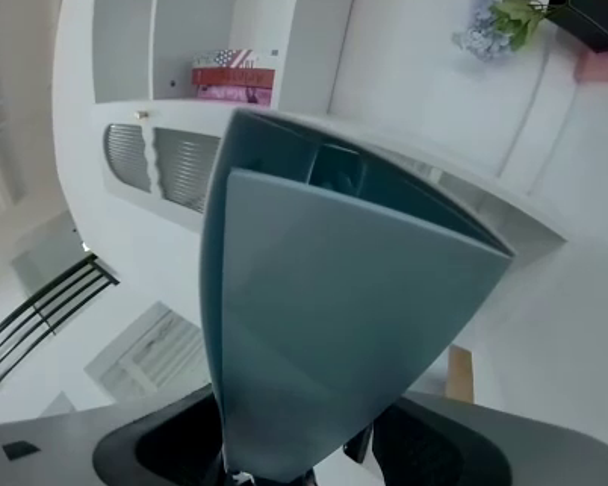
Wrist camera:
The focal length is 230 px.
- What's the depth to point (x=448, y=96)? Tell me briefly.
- The photo places point (x=448, y=96) at a depth of 41 cm.
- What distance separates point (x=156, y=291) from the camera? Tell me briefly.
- Looking through the camera, point (x=156, y=291) is about 162 cm away.
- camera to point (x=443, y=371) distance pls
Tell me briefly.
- Point (x=443, y=371) is at a depth of 73 cm.
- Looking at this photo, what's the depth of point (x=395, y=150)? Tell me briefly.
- The distance from the camera to point (x=395, y=150) is 31 cm.
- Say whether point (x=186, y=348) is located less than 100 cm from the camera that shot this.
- No
